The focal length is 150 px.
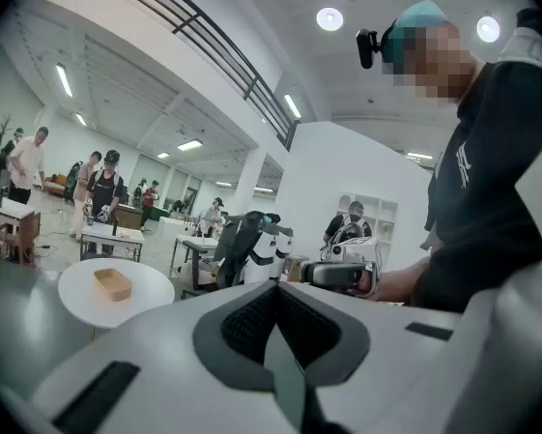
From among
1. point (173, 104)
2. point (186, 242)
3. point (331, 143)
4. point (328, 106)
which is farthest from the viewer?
point (328, 106)

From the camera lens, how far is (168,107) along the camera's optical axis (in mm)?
1831

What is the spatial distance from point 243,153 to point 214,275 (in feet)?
10.178

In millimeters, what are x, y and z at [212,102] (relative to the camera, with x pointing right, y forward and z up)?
(-806, 1599, 1539)

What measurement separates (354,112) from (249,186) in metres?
4.832

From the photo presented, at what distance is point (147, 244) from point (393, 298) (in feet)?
14.524

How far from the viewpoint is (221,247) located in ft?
5.958

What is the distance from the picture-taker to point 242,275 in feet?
4.374

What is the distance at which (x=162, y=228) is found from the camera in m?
3.778

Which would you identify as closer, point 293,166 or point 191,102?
point 191,102

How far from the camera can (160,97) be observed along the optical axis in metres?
1.783

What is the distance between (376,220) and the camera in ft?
6.454

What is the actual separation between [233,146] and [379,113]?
16.254ft

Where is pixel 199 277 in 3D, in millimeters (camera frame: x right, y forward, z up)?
(-611, 1131, -521)

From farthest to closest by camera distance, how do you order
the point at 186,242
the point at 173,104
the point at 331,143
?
the point at 331,143 → the point at 173,104 → the point at 186,242

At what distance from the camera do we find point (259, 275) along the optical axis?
5.659ft

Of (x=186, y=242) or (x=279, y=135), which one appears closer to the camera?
(x=186, y=242)

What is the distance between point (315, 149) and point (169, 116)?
3247mm

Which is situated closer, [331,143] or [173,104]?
[173,104]

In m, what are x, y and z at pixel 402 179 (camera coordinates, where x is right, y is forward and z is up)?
(2.232, 1.928, 0.637)

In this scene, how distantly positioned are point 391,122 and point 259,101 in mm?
4666

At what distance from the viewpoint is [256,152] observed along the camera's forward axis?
2579 millimetres

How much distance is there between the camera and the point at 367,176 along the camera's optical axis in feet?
7.333
